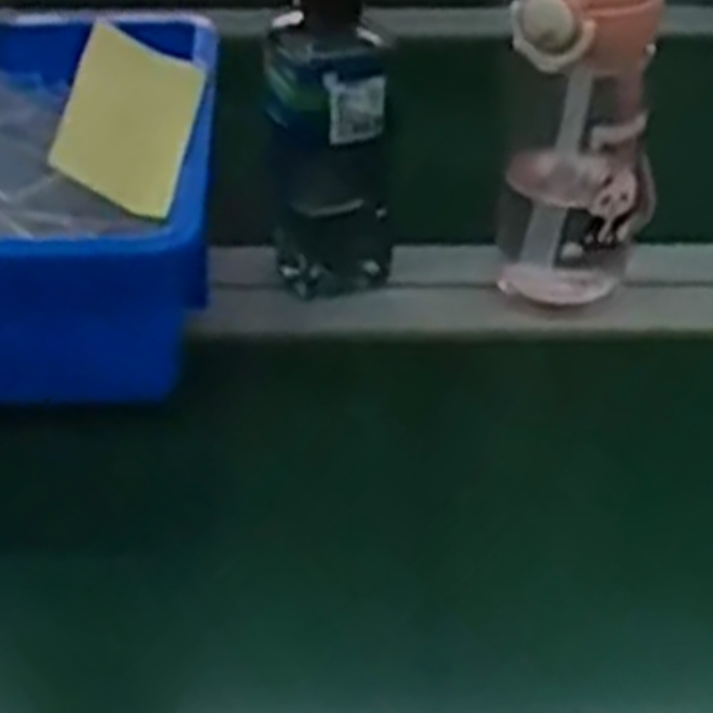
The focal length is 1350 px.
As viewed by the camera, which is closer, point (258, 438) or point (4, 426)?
point (4, 426)

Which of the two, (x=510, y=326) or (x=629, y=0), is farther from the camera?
(x=510, y=326)

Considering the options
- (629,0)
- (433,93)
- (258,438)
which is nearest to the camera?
(629,0)

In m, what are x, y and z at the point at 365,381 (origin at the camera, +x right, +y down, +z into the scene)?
(0.005, 0.015, 0.791)

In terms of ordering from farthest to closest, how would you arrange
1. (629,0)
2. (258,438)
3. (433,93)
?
1. (258,438)
2. (433,93)
3. (629,0)

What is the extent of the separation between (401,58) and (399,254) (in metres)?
0.111

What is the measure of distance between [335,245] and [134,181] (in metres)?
0.143

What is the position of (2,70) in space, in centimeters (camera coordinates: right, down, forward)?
(-20.9, -16.9, 79.2)

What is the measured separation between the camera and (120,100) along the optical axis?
0.745 m

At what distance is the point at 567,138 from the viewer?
0.711m

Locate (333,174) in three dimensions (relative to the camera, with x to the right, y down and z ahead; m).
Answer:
(-0.012, -0.093, 0.686)

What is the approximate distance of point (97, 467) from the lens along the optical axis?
0.698 m

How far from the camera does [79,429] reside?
67.8 cm

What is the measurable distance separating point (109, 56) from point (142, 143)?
0.070 m

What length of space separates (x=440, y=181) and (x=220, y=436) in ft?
0.610

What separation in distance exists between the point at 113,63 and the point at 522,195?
232 mm

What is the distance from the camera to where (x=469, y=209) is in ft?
2.487

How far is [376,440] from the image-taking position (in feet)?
2.700

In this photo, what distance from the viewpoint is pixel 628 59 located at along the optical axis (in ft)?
2.109

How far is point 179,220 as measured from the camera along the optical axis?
62.1cm

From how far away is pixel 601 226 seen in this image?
2.216ft

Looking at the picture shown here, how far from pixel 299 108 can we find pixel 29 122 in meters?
0.224

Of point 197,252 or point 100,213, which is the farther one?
point 100,213
